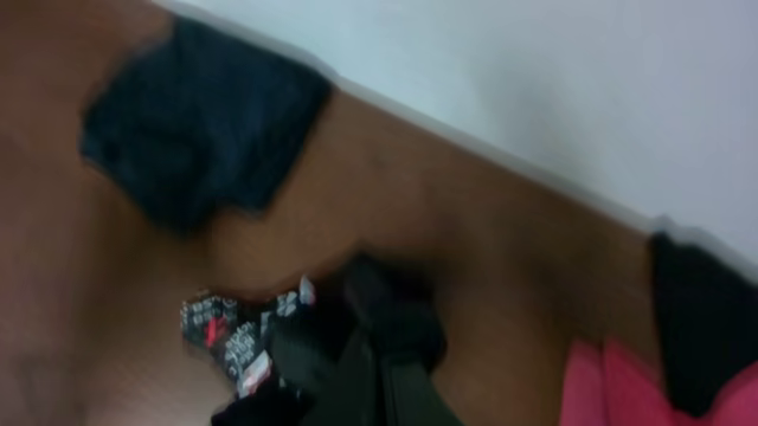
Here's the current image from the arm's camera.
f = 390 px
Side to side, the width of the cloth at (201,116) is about 26.6 centimetres.
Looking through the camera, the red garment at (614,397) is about 45.6 centimetres away.
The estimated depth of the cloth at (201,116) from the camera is 54.9 centimetres.
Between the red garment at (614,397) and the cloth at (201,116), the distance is 65.1 centimetres.
